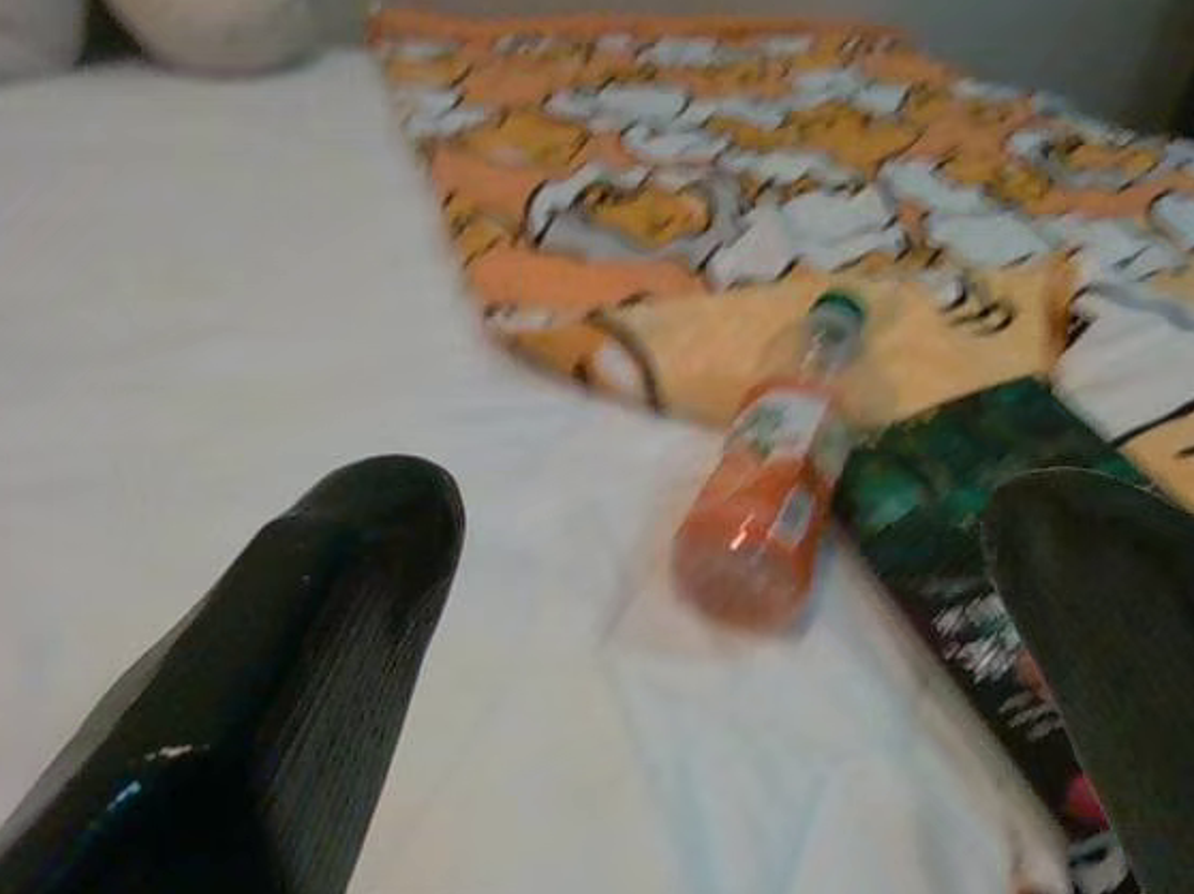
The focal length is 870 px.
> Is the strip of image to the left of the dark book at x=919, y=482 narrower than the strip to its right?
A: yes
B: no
B
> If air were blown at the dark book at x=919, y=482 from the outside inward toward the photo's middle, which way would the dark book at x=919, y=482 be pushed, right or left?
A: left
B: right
A
